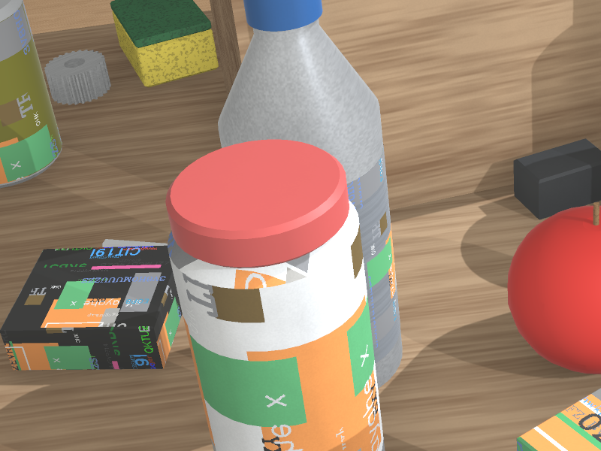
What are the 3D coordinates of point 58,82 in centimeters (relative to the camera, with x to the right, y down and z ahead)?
(-16.9, -10.0, 78.8)

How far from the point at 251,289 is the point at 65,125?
43.5 centimetres

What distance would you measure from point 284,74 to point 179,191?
0.07m

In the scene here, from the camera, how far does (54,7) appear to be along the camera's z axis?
11.601ft

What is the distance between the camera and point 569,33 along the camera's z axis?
596 mm

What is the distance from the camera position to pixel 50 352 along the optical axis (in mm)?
545

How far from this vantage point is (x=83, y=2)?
3.54m

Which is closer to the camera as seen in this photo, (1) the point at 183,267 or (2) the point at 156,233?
(1) the point at 183,267

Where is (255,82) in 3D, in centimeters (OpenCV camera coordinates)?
(-1.7, -5.6, 44.0)

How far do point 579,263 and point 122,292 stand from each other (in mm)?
222

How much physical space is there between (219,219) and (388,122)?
250 millimetres

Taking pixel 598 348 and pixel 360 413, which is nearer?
pixel 360 413

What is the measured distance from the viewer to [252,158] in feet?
1.32

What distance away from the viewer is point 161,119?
2.494ft

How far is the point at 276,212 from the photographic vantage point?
37.0 cm

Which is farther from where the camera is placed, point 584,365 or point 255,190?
point 584,365

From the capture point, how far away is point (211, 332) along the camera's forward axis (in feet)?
1.28
